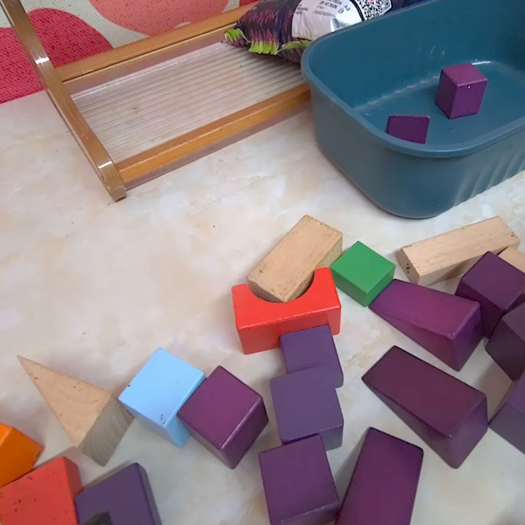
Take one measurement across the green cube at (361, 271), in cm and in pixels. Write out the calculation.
Physical span: about 3.4 cm
Endpoints: (340, 255), (383, 289)
Span in the image = sqrt((383 - 340)^2 + (289 - 255)^2) = 55 px
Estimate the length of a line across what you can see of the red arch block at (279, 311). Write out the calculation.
Physical span: about 5.7 cm
Endpoints: (235, 321), (338, 300)
Span in the image = sqrt((338 - 235)^2 + (321 - 300)^2) = 105 px
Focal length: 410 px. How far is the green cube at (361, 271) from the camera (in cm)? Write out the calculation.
Distance from the camera = focal length * physical span / span in the image = 410 * 3.4 / 55 = 25.3 cm
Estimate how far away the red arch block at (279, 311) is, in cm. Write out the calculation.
Distance from the camera = focal length * physical span / span in the image = 410 * 5.7 / 105 = 22.3 cm
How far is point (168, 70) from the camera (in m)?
0.42
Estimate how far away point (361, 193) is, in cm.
31.3
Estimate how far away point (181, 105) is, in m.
0.39
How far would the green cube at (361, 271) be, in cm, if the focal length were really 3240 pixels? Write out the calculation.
Distance from the camera = focal length * physical span / span in the image = 3240 * 3.4 / 55 = 200.3 cm
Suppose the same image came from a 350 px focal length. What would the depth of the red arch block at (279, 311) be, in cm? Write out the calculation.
Distance from the camera = focal length * physical span / span in the image = 350 * 5.7 / 105 = 19.0 cm
